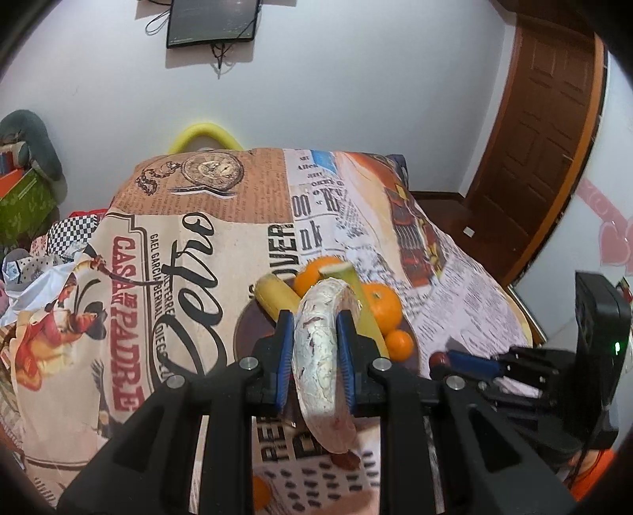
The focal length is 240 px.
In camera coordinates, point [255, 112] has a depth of 41 in.
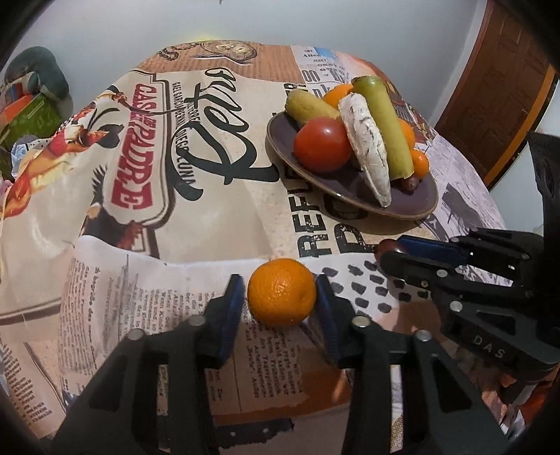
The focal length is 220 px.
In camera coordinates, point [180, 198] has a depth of 6 in.
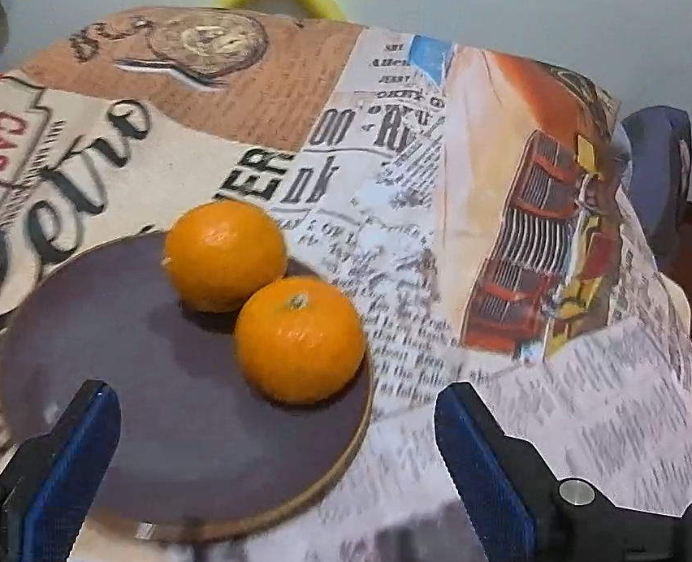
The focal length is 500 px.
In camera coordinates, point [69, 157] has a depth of 14 in.
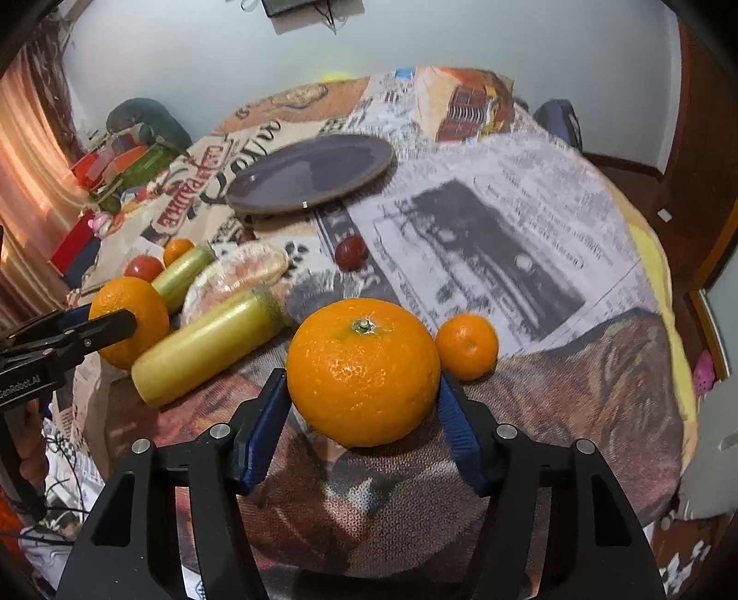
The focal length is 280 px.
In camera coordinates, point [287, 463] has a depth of 5 in.
